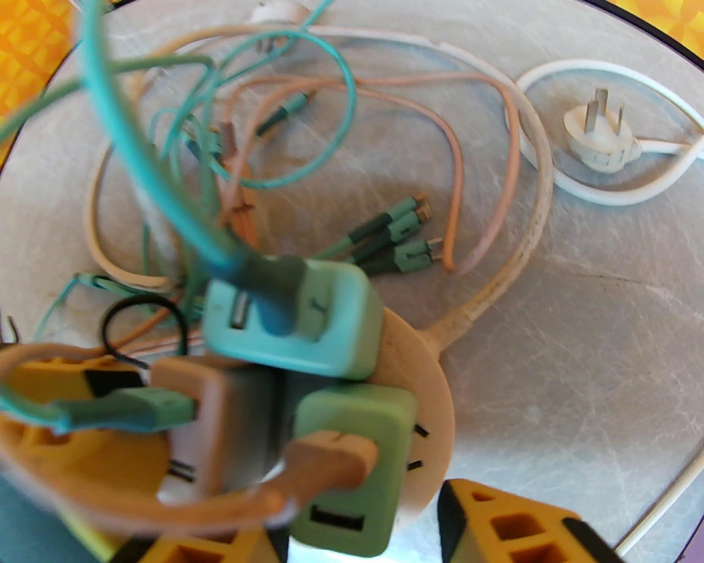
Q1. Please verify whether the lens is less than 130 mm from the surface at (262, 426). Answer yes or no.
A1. yes

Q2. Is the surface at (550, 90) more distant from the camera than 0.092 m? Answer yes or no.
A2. yes

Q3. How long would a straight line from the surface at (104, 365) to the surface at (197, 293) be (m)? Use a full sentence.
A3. In the real scene, the surface at (104, 365) and the surface at (197, 293) are separated by 0.066 m, point to point.

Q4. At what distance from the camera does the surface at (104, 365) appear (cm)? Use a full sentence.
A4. The distance between the lens and the surface at (104, 365) is 9.9 cm.

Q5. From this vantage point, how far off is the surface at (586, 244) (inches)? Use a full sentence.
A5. Seen from the camera, the surface at (586, 244) lies at a depth of 5.6 in.

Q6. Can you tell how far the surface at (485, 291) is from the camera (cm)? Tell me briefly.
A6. The surface at (485, 291) is at a depth of 14.5 cm.

